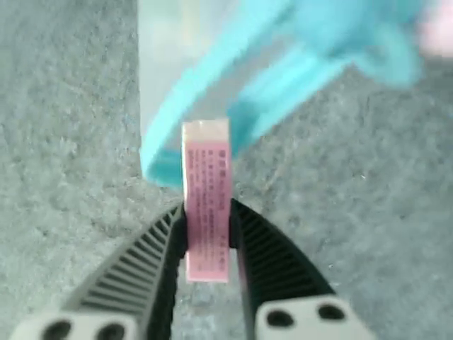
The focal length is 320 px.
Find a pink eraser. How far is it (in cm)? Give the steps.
Pixel: (207, 166)
Edges: (184, 200), (230, 200)
Size in the image = 230 - 184 = 46 px
Physical size: about 1.7 cm
Depth = focal length * physical size / size in the image = 320 * 1.7 / 46 = 11.8 cm
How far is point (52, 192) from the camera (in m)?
0.254
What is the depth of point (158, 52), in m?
0.220
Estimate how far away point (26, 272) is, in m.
0.270
